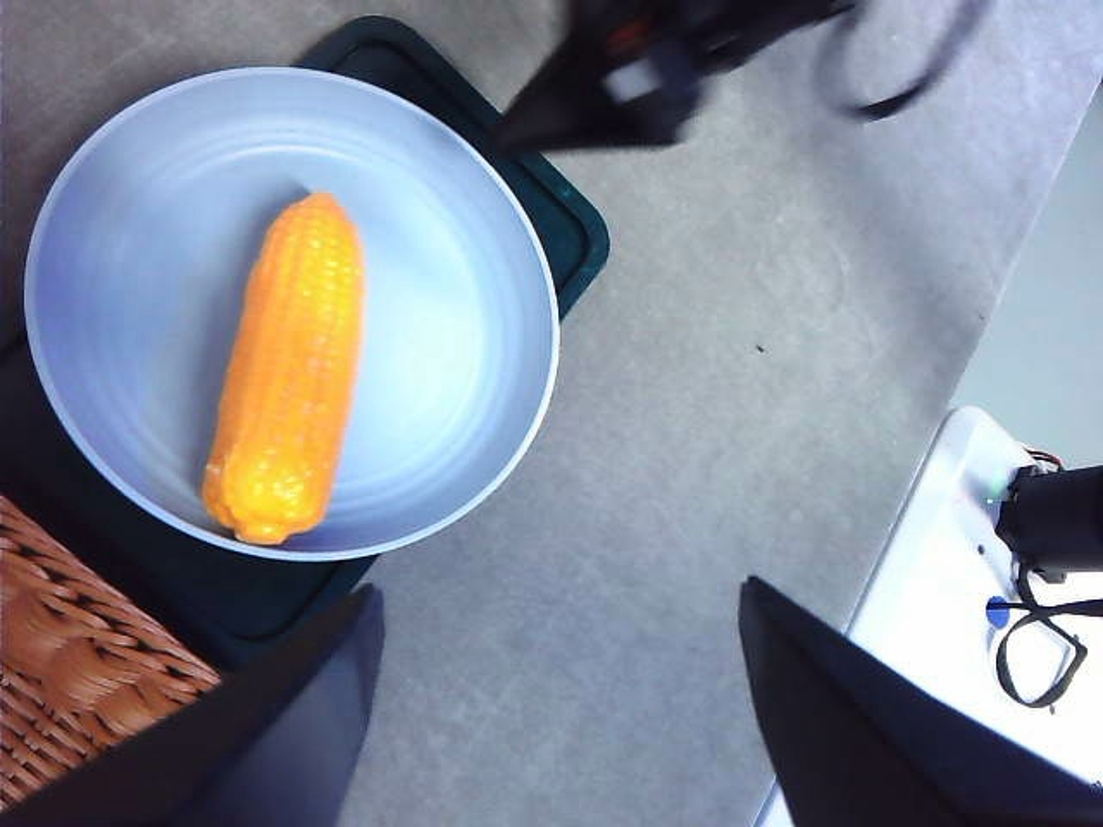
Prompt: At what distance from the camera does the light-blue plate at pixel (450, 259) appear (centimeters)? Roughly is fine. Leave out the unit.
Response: 37

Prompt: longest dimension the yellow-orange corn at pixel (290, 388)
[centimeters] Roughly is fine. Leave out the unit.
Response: 14

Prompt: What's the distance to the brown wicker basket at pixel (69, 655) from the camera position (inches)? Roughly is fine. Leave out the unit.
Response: 10

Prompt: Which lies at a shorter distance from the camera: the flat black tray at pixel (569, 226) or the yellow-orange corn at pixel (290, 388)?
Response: yellow-orange corn

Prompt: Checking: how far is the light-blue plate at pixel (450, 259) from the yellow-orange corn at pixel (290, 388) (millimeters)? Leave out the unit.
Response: 116

